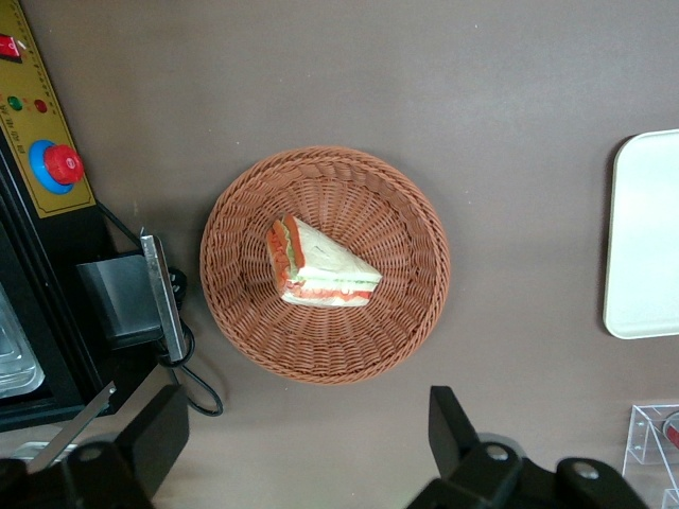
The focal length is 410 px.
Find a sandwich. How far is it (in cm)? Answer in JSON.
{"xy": [316, 273], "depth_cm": 42.3}
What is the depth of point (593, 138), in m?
0.48
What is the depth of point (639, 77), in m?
0.47
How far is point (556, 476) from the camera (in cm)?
9.9
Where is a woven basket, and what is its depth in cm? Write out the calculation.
Pixel: (341, 190)
Endpoints: (201, 265), (449, 265)
Span in the image = 449 - 201 = 248 px
Real span ≈ 29.2 cm
Distance = focal length × real span / span in the image = 410 × 29.2 / 248 = 48.3 cm
